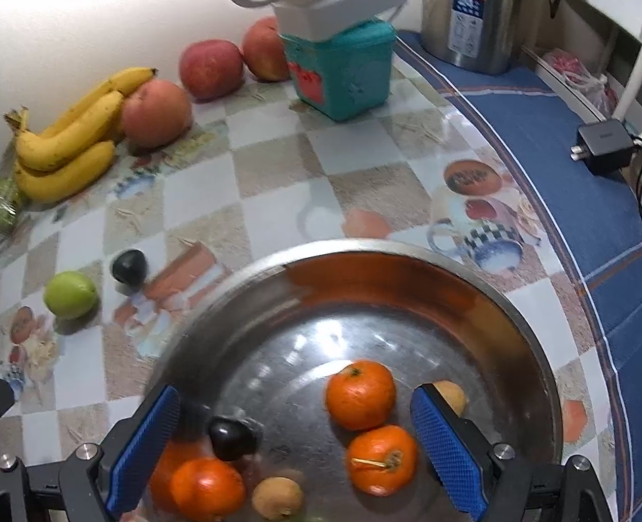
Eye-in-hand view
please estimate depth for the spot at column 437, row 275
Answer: Approximately 16.3 centimeters.
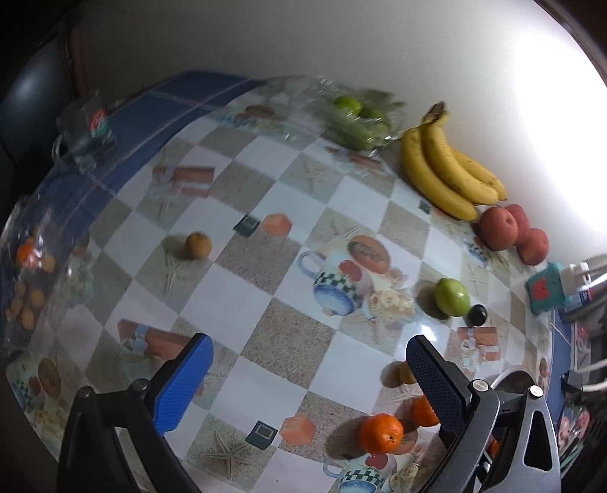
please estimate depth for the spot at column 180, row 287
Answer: Approximately 19.9 centimeters.
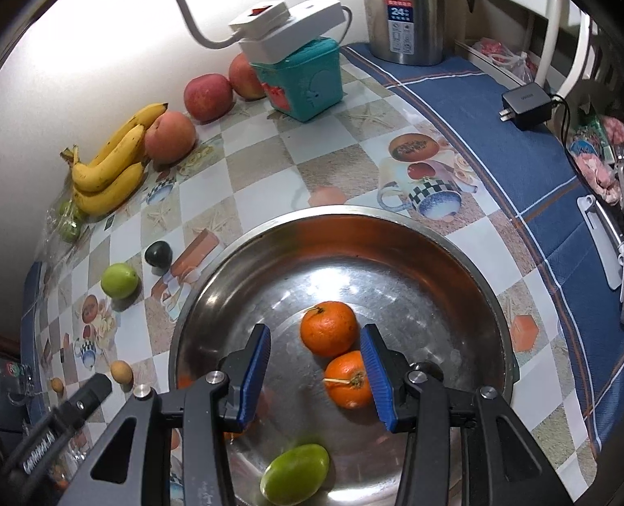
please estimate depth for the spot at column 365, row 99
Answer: Approximately 26.0 centimeters.
